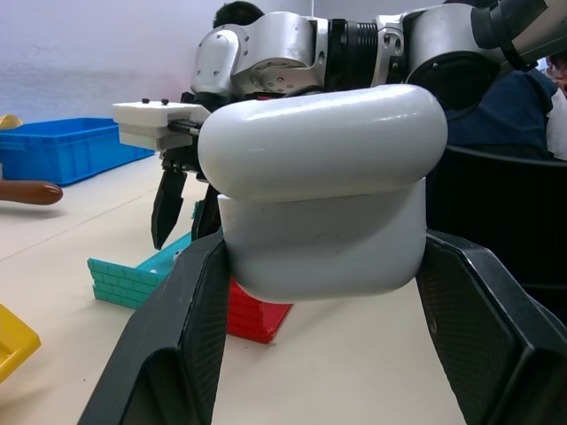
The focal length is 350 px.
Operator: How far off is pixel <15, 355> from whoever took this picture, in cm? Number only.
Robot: 17.6
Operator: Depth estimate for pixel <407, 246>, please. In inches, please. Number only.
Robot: 3.2
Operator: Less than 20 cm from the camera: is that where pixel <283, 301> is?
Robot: Yes.
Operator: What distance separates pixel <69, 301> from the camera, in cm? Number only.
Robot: 26.2
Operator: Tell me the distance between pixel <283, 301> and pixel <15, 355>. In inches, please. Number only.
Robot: 6.6
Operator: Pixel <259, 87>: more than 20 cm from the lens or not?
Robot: Yes.
